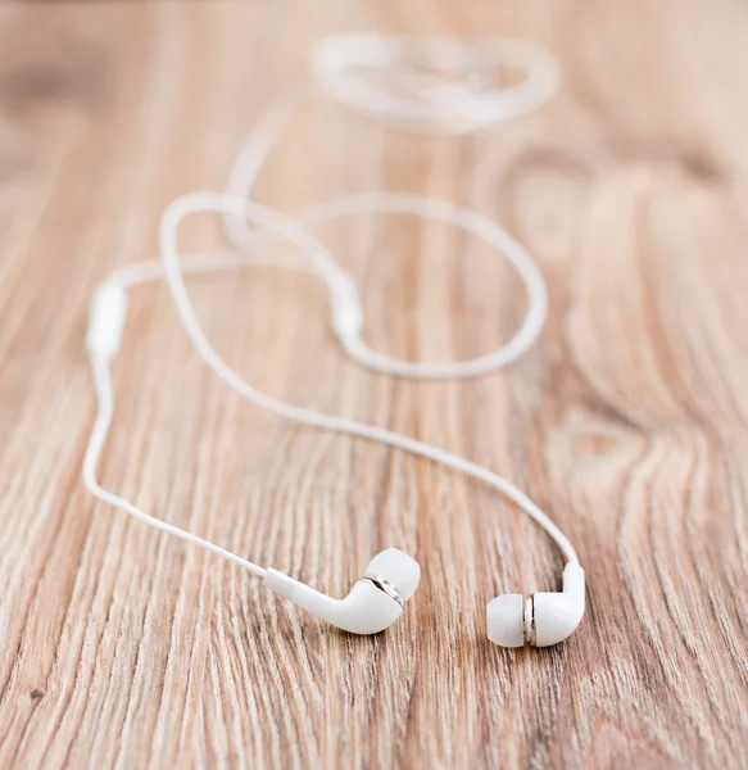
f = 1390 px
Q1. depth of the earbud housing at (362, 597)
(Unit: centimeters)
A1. 31.5 cm

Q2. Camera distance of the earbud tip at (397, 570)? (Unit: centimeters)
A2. 32.0 cm

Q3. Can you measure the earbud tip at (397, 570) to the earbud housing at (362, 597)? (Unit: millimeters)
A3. 11 mm

